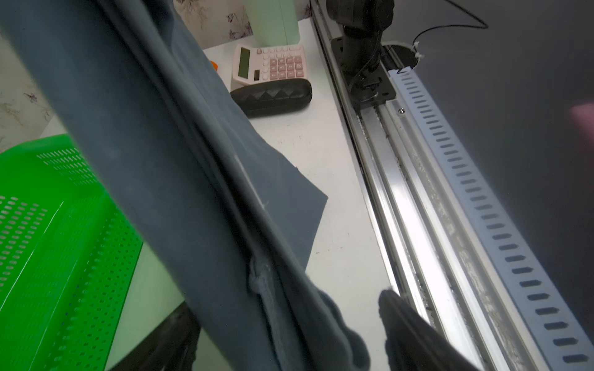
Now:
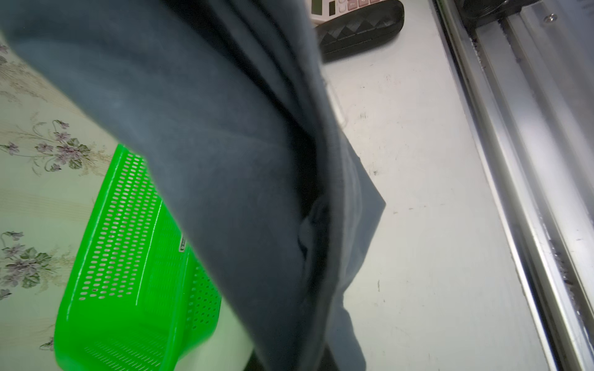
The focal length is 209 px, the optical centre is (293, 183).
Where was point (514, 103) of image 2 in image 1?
[386, 166]
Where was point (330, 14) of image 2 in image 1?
[255, 79]
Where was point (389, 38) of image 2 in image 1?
[301, 106]
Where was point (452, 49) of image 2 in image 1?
[346, 122]
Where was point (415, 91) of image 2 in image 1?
[321, 150]
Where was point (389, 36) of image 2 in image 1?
[301, 105]
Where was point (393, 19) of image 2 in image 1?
[303, 93]
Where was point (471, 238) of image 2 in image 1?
[364, 278]
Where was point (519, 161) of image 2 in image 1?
[392, 211]
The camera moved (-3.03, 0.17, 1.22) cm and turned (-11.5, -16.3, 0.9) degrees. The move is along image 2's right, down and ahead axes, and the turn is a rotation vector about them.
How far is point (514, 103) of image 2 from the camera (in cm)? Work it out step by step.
In image 1: (386, 166)
Lens distortion: small
Corrected for the turn = (386, 166) rotated by (11.5, 16.3, -0.9) degrees = (476, 112)
Shift in x = 476 - 514 = -38 px
Pixels from centre = 476 - 293 = 183 px
Depth = (focal length · move right - pixels from centre · move ahead) / shift = (209 · (-3.03) - 183 · 1.22) / (-38) = (-633.27 - 223.26) / (-38) = -856.53 / (-38) = 22.5 cm
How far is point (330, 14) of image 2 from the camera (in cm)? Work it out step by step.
In image 1: (255, 79)
Lens distortion: small, but non-square pixels can throw off triangulation
Depth by eye ≈ 34.9 cm
